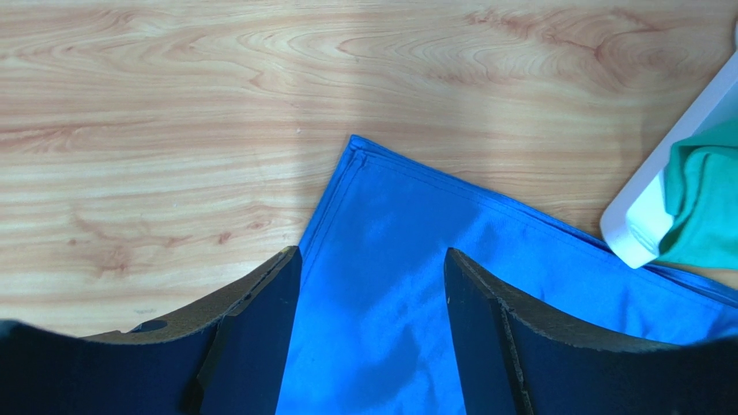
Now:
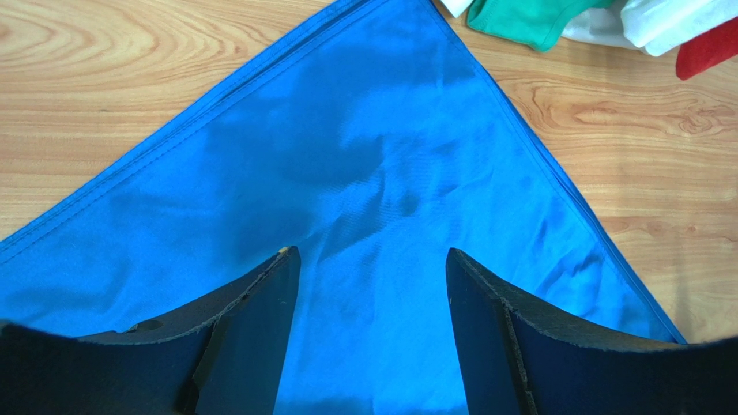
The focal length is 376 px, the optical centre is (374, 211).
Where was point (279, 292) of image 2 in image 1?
on the gripper
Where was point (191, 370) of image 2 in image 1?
on the gripper
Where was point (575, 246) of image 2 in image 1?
out of view
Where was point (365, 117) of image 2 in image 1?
hidden
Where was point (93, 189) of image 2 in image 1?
out of view
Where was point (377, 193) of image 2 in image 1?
out of view
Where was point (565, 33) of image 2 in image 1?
out of view
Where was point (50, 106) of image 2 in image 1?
hidden
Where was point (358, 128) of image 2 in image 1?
hidden
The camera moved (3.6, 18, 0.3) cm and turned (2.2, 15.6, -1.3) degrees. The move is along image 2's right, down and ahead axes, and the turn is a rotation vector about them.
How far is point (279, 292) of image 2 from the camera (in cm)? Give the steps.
In image 1: it moves with the camera, so can't triangulate
Depth ≈ 11.8 cm
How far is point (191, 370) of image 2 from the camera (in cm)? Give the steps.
In image 1: it moves with the camera, so can't triangulate
Depth ≈ 6.3 cm
